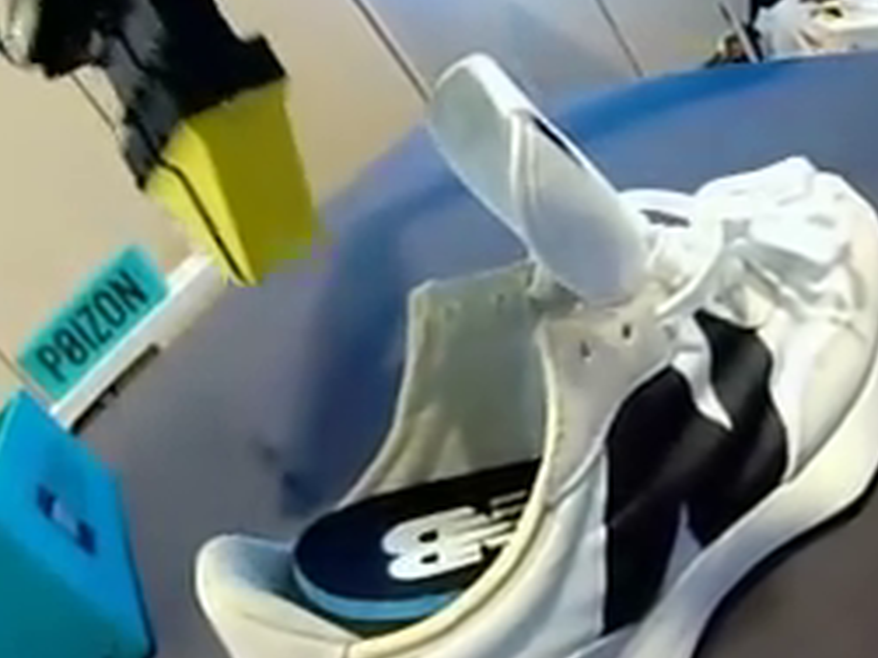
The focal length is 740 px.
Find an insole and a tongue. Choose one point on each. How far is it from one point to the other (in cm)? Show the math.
Insole: at (386, 558), depth ≈ 19.3 cm
Tongue: at (501, 152), depth ≈ 16.2 cm
Offset across the image ≈ 10.3 cm
Depth offset = 19.3 - 16.2 = 3.1 cm
Straight-line distance = sqrt(offset across the image^2 + depth offset^2) = sqrt(10.3^2 + 3.1^2) = 10.8 cm
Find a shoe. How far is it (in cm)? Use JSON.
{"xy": [652, 400], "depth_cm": 19.4}
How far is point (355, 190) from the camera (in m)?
0.988
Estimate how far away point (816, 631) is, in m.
0.202
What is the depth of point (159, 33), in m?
0.133
